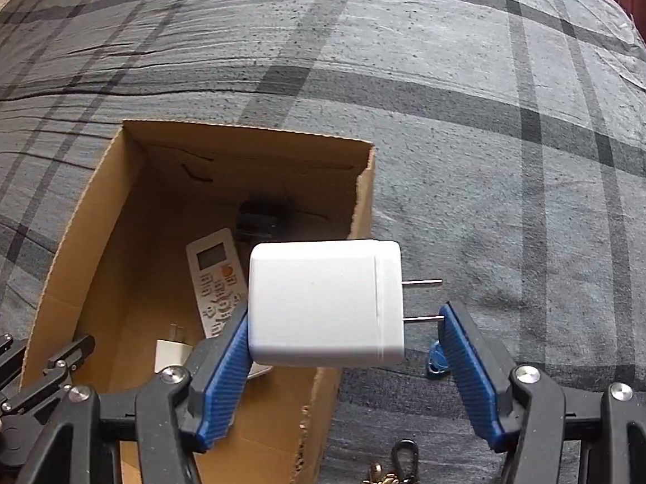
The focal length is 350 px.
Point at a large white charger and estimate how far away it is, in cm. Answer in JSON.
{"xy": [324, 302], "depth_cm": 10.4}
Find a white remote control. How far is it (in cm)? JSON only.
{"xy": [218, 282], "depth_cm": 27.3}
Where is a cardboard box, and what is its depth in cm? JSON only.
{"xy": [168, 183], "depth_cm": 31.2}
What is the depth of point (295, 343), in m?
0.099
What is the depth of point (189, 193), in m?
0.320
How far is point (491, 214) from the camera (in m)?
0.319
